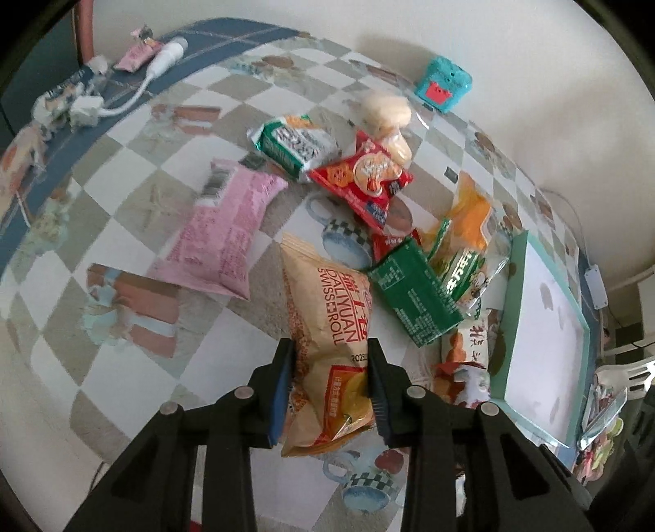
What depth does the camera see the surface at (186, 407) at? Approx. 13.1 cm
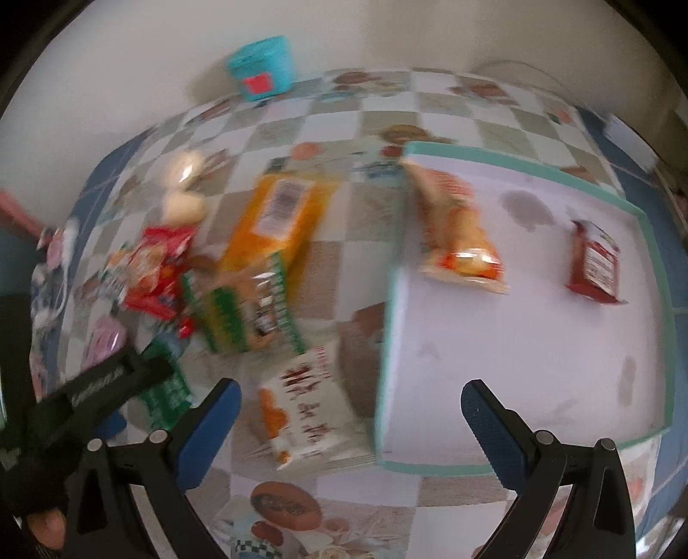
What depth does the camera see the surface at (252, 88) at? Approx. 27.7 cm
